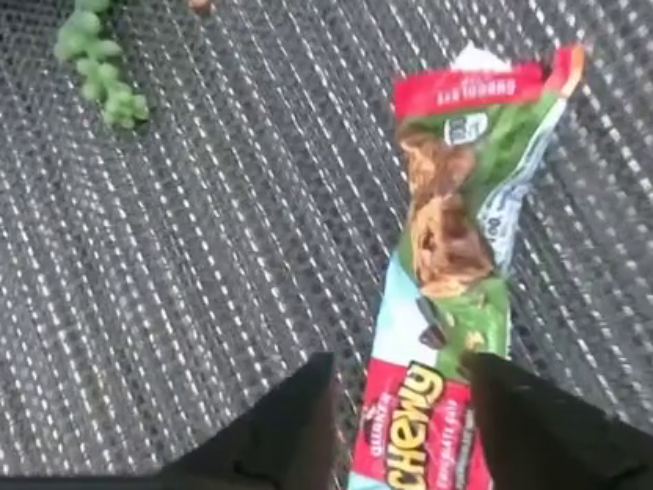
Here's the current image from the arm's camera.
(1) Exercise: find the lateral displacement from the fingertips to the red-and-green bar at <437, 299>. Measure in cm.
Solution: right by 0.8
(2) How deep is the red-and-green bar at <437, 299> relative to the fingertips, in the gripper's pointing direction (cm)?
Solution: 1.4
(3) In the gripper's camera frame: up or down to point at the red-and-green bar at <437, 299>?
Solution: up
